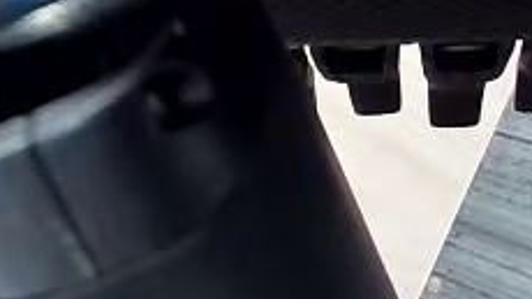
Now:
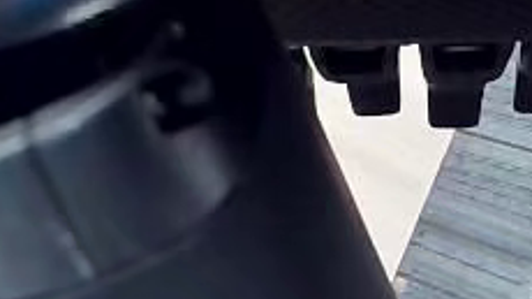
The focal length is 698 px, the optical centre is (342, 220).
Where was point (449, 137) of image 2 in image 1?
[487, 140]
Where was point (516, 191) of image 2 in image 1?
out of view
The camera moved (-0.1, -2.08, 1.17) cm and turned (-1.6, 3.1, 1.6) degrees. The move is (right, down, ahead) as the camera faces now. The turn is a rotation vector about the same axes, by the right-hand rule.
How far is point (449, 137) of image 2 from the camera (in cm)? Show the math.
Match in image 1: (487, 140)
Lens distortion: small
Without the rotation = (487, 140) rotated by (1.6, -3.1, -1.6) degrees = (446, 118)
Disparity in y = 118 - 137 = -19 px
Pixels from centre = 118 - 220 = -102 px
Depth = (focal length * move down - pixels from centre * move ahead) / disparity = (698 * (-2.08) - (-102) * 1.17) / (-19) = (-1451.84 - (-119.34)) / (-19) = -1332.5 / (-19) = 70.1 cm
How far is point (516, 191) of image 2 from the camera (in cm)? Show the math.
Match in image 1: out of view, so can't triangulate
Depth: about 65.7 cm
